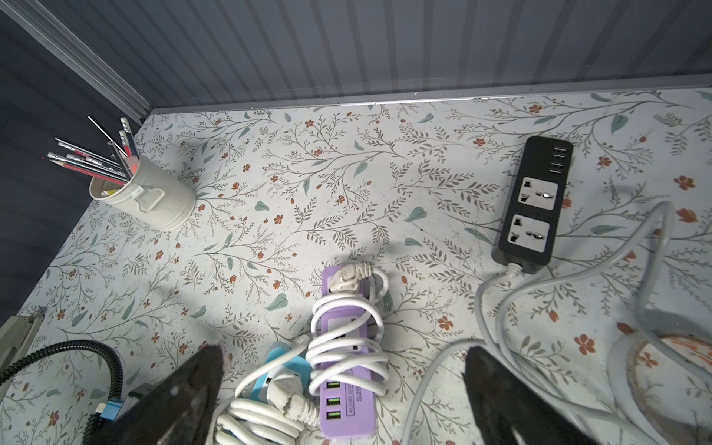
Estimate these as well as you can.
### what is distance of the surface at (294, 247) to the camera
About 37.9 centimetres

### depth from camera for the purple strip seen at (347, 347)
About 24.1 centimetres

### Pick the farther one: the surface at (477, 390) or the surface at (279, 66).
The surface at (279, 66)

